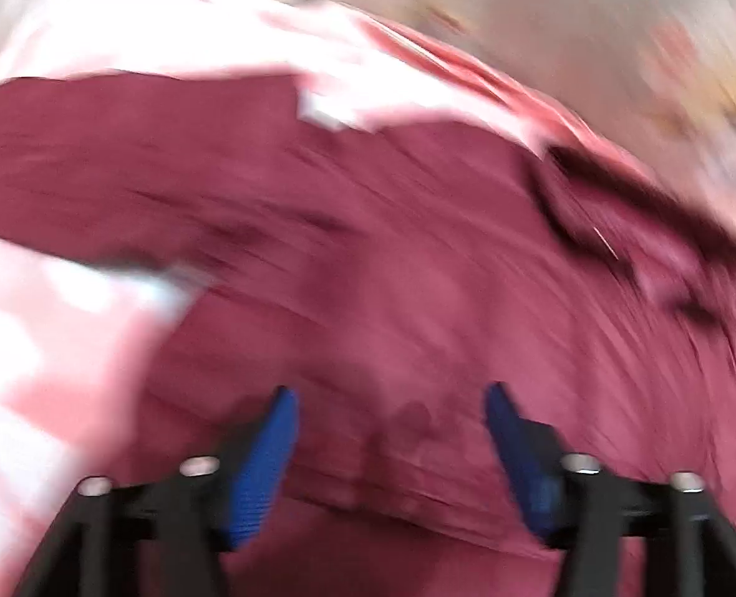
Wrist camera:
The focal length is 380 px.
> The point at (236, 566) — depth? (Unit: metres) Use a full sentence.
The point at (236, 566) has a depth from the camera of 0.095 m.
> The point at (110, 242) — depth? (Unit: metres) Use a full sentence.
The point at (110, 242) appears at a camera distance of 0.158 m.
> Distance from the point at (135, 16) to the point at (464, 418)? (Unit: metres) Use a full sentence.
The point at (135, 16) lies at a distance from the point at (464, 418) of about 0.415 m.
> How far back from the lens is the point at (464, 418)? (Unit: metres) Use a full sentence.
From the lens, the point at (464, 418) is about 0.144 m away.
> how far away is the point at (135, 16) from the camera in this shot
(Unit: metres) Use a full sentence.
From the viewpoint of this photo, the point at (135, 16) is 0.235 m away.
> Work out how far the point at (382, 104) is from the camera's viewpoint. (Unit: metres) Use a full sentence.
The scene depth at the point at (382, 104) is 0.306 m.
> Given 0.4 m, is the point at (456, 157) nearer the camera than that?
Yep
